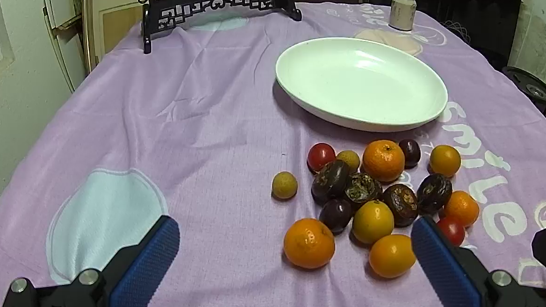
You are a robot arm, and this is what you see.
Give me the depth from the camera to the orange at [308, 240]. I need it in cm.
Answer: I'd say 20.0 cm.
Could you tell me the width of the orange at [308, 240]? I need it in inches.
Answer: 1.5 in wide.
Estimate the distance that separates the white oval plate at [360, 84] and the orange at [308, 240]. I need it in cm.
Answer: Approximately 29.2 cm.
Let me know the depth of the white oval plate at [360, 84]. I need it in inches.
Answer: It's about 16.9 in away.
